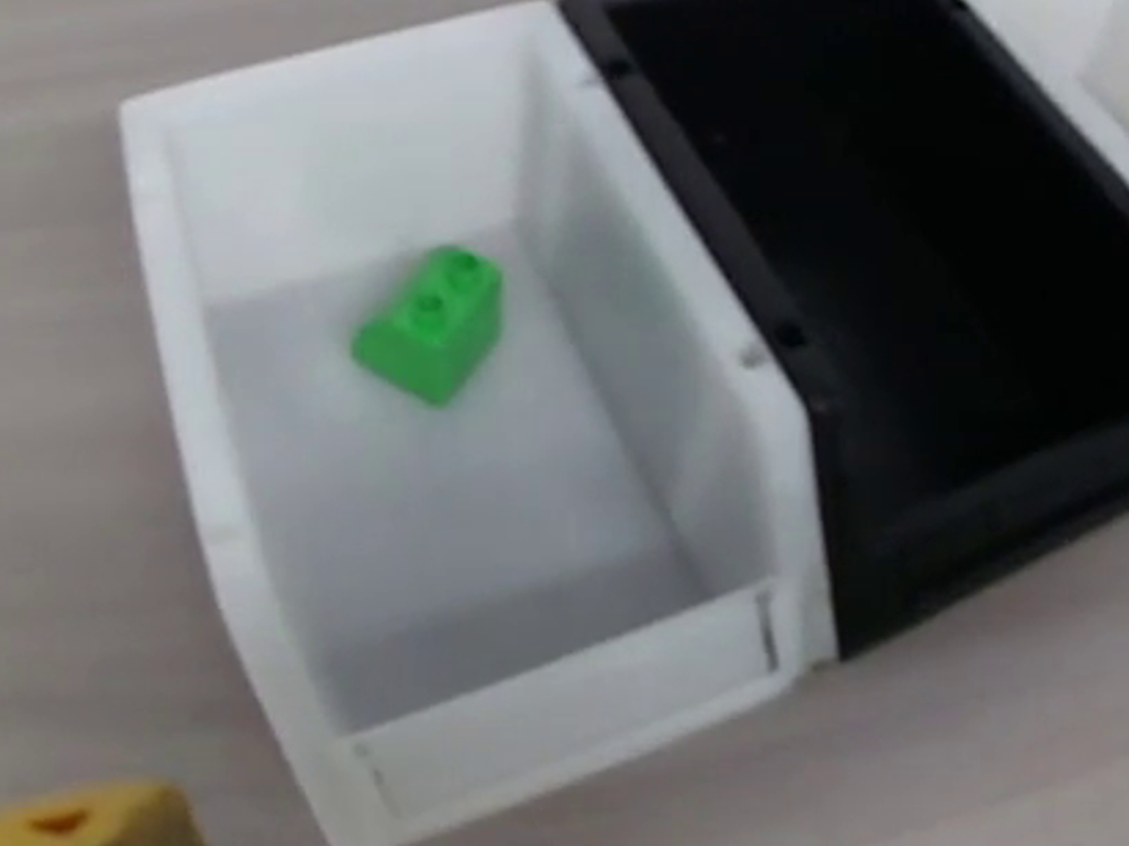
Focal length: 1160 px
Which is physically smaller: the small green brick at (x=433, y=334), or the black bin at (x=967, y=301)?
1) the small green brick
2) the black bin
1)
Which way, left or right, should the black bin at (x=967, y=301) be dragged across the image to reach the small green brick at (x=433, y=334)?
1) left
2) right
1)
